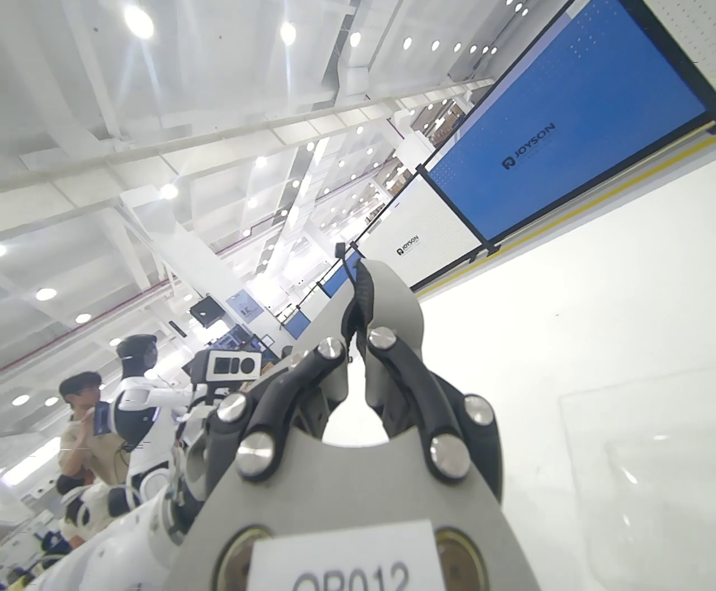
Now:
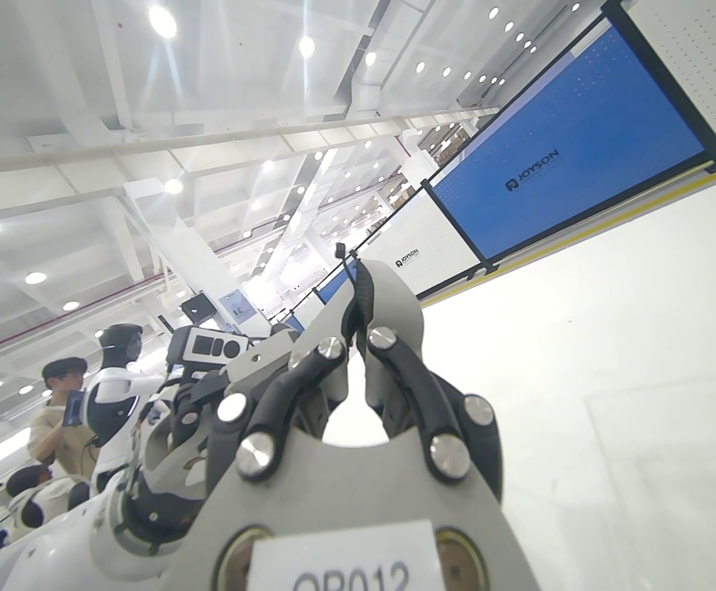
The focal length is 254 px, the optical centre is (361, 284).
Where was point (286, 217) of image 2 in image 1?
[284, 212]
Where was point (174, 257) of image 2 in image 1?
[177, 262]
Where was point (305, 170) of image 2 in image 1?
[298, 163]
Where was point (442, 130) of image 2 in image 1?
[434, 108]
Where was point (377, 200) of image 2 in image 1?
[374, 187]
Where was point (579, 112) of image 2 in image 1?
[575, 80]
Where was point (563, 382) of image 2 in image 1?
[555, 375]
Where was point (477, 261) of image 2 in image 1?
[478, 242]
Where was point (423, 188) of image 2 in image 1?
[418, 173]
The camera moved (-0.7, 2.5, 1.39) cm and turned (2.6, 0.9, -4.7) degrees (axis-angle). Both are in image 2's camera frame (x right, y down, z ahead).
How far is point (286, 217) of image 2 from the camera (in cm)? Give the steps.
Same point in image 1: (284, 212)
Lens distortion: small
With the camera's turn undone = (284, 212) rotated by (-2.6, -0.9, 4.7) degrees = (286, 218)
Parallax in y = 218 - 217 = 1 px, too small to triangulate
Depth by eye ≈ 905.1 cm
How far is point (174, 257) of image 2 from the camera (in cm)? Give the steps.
Same point in image 1: (177, 262)
Lens distortion: small
With the camera's turn undone = (177, 262) rotated by (-2.6, -0.9, 4.7) degrees = (174, 258)
Parallax in y = 258 - 257 = 1 px, too small to triangulate
Depth by eye ≈ 485.2 cm
